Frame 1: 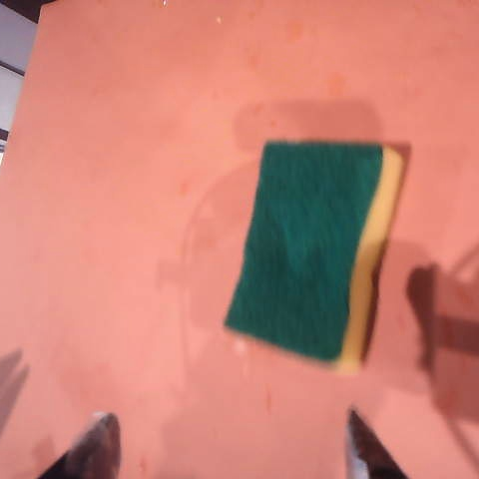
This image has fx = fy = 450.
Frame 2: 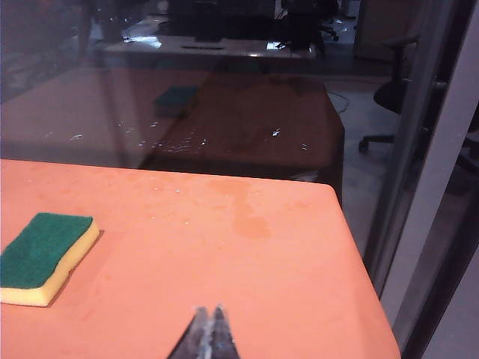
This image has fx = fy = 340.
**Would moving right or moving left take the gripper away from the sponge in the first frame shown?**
left

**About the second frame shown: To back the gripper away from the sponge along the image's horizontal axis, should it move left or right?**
right

